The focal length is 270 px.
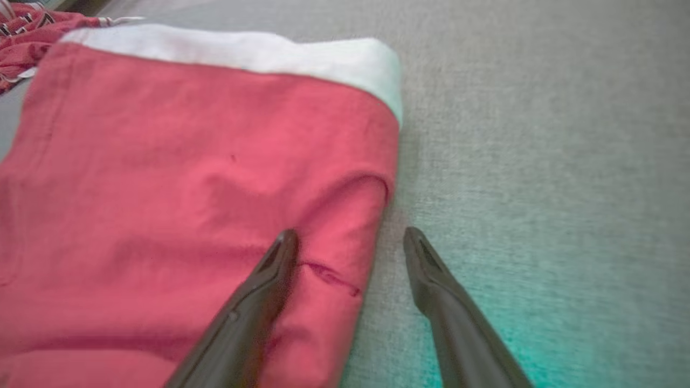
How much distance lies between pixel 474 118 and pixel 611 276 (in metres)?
0.07

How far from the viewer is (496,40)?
130mm

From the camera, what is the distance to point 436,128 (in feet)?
0.38

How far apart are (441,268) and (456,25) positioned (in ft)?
0.45

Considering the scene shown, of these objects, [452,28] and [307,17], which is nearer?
[452,28]

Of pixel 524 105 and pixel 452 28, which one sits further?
pixel 452 28

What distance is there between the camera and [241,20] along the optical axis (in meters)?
0.20

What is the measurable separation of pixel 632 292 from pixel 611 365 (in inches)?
0.91

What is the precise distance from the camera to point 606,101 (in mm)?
103

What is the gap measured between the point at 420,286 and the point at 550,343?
0.04m

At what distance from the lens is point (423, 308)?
82 mm

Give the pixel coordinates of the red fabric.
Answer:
(188,162)

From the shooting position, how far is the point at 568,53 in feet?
0.39

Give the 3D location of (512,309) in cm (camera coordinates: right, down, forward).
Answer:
(5.3, 3.0, 8.3)

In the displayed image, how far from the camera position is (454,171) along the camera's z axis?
0.345ft

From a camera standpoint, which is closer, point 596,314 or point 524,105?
point 596,314

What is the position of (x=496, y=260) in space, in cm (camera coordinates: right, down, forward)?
(5.1, 1.5, 8.9)

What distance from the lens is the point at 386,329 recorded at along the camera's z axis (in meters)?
0.09
